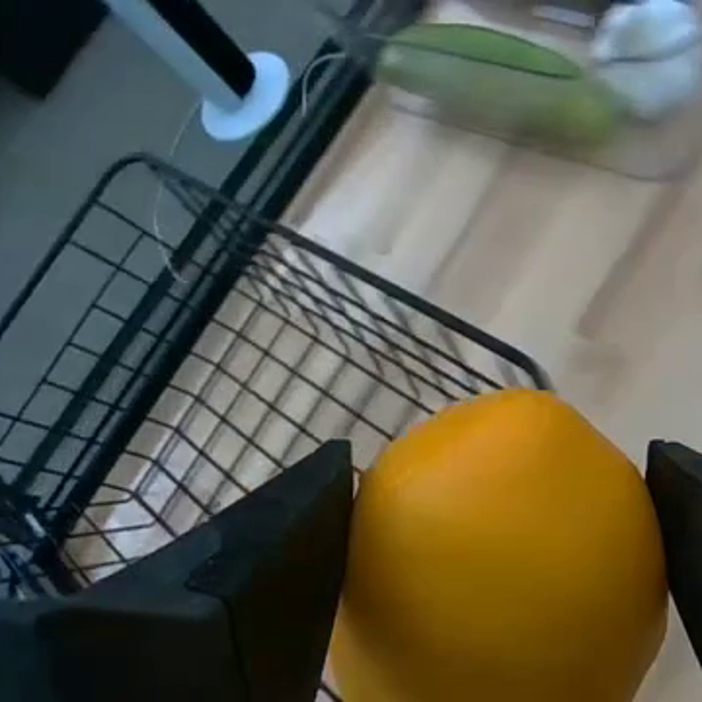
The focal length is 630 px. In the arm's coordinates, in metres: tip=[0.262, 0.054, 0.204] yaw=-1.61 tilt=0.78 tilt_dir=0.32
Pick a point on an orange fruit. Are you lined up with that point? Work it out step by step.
Orange fruit: at (502, 537)
Where the gripper would land if it went straight down: (502, 466)
Error right in the picture ≈ 0.005 m
Error up in the picture ≈ -0.014 m
Picture right, in the arm's axes = (cos(yaw), sin(yaw)) = (cos(-1.61), sin(-1.61)) = (-0.039, -0.999)
Picture up, in the arm's axes = (-sin(yaw), cos(yaw)) = (0.999, -0.039)
Move = error right * picture right + error up * picture up = 0.005 * (-0.039, -0.999) + (-0.014) * (0.999, -0.039) = (-0.014, -0.004) m
Target = tip + move = (0.262, 0.054) + (-0.014, -0.004) = (0.248, 0.050) m
Length of the move = sqrt((-0.014)^2 + (-0.004)^2) = 0.015 m
Lined up (within 0.02 m)? 0.015 < 0.02, so yes
